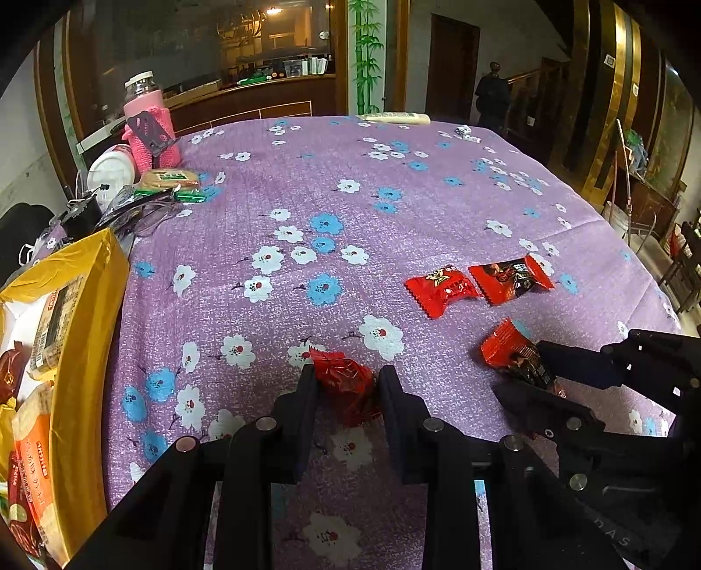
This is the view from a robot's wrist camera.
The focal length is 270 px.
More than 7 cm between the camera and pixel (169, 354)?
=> yes
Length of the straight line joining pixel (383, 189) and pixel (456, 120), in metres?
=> Approximately 4.393 m.
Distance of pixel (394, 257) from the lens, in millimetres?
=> About 182 mm.
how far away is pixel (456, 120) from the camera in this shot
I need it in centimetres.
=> It's 324.1 cm away.
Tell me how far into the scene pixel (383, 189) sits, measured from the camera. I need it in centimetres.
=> Approximately 24.6 cm.
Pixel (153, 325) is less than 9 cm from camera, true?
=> no
